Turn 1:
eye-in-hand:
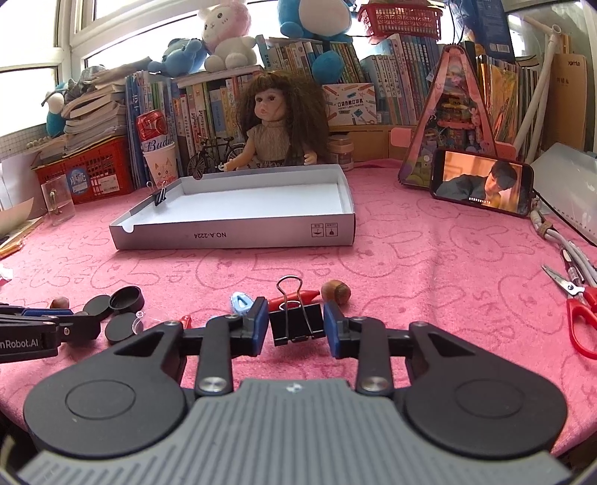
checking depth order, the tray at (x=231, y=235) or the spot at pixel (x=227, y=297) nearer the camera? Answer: spot at pixel (x=227, y=297)
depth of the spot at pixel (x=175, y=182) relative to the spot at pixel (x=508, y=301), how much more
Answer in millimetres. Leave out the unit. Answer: 312
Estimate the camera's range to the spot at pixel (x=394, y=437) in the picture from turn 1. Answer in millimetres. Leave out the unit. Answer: 39
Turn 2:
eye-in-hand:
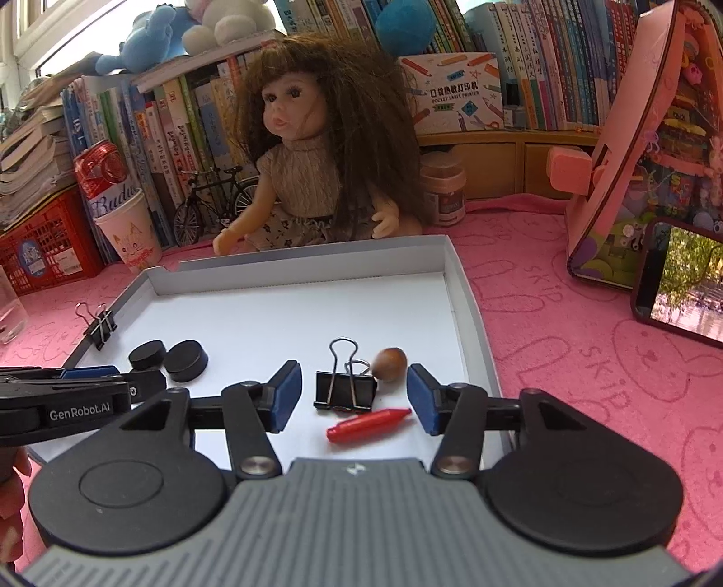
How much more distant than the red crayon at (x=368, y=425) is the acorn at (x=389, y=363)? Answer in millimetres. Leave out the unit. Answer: 26
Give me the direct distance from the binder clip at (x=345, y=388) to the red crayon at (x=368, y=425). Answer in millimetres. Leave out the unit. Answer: 28
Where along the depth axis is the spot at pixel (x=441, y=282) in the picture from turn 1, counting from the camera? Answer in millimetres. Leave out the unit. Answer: 218
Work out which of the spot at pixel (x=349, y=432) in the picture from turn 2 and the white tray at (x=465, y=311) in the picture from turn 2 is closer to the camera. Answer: spot at pixel (x=349, y=432) in the picture from turn 2
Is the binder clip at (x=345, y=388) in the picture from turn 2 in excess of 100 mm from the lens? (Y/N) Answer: Y.
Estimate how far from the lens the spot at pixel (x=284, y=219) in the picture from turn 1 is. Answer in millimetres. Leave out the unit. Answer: 281
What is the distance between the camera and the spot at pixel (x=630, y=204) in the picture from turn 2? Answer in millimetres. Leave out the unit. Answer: 192
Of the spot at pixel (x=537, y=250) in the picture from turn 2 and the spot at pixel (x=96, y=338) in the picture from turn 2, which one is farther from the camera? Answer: spot at pixel (x=537, y=250) in the picture from turn 2
